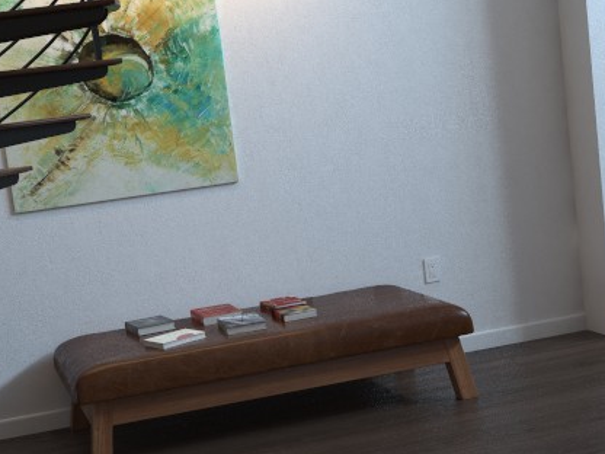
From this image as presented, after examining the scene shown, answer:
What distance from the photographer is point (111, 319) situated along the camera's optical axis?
20.5 feet

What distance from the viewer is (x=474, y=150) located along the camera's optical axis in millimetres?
6741

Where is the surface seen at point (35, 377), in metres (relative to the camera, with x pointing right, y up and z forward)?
(-1.29, -0.73, 6.18)

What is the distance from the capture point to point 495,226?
681 centimetres

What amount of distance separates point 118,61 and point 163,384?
1.43 metres

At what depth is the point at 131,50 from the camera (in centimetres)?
619

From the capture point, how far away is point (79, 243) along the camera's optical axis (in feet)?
20.3

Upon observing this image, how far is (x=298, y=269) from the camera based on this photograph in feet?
21.4

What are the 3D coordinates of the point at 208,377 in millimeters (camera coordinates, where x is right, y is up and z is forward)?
(-400, -643, 5475)

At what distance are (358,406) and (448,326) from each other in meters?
0.58

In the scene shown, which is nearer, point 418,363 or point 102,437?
point 102,437

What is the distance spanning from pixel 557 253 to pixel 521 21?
1244 millimetres

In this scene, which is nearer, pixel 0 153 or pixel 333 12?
pixel 0 153

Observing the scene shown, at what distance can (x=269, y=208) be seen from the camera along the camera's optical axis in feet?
21.2

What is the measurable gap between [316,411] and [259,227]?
40.0 inches

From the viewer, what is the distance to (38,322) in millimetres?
6167

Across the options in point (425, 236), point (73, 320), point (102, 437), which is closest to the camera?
point (102, 437)

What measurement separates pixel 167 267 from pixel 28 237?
69 centimetres

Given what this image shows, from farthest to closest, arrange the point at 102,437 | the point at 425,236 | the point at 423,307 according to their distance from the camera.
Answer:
the point at 425,236 > the point at 423,307 > the point at 102,437

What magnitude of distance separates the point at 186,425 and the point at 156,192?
114 centimetres

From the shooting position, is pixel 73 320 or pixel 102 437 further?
pixel 73 320

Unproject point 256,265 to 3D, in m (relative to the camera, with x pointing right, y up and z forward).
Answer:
(-0.23, -0.19, 6.45)

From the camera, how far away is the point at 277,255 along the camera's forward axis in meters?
6.48
